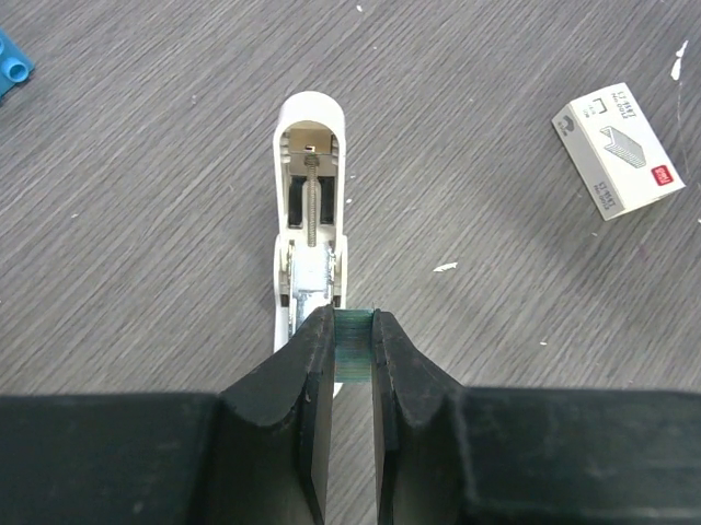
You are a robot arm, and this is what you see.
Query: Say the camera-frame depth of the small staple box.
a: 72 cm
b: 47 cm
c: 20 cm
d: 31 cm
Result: c: 20 cm
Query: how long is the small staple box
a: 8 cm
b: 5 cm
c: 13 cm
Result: b: 5 cm
